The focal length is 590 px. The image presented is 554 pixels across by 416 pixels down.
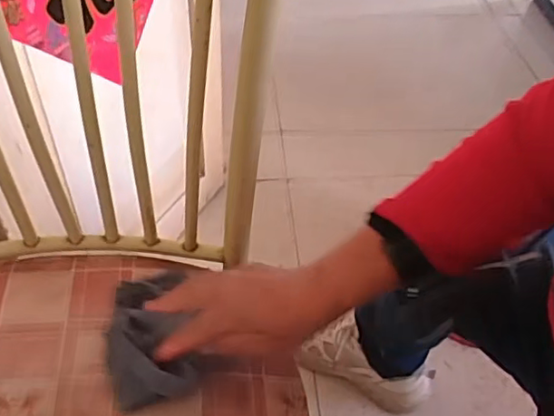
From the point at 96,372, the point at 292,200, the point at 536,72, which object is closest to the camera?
the point at 96,372

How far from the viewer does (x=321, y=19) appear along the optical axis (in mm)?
1970

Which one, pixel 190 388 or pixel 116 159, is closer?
pixel 190 388

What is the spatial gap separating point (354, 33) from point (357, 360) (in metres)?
1.36

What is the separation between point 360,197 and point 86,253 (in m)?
0.78

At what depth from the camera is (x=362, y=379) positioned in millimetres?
921

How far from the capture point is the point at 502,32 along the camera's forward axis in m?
1.88

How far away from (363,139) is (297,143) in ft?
0.52

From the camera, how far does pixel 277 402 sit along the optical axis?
1.566 feet

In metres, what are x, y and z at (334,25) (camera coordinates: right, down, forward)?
(0.191, -0.606, 1.977)

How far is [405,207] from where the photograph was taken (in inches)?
17.66

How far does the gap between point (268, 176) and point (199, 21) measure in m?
0.88

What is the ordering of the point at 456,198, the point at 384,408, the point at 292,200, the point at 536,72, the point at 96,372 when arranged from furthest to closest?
the point at 536,72 > the point at 292,200 > the point at 384,408 > the point at 96,372 > the point at 456,198

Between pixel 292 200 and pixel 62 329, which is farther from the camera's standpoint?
pixel 292 200

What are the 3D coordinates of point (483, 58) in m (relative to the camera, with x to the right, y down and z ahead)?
(0.633, -0.457, 1.803)

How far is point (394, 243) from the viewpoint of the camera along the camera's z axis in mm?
442

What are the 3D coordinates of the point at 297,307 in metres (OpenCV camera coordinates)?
(0.016, 0.075, 0.444)

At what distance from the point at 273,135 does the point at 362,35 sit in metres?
0.81

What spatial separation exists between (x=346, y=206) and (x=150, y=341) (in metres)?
0.81

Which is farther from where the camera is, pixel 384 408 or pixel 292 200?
pixel 292 200

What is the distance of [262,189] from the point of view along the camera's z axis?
1241mm

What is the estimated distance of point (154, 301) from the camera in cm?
50.7

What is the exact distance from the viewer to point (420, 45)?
5.821 ft
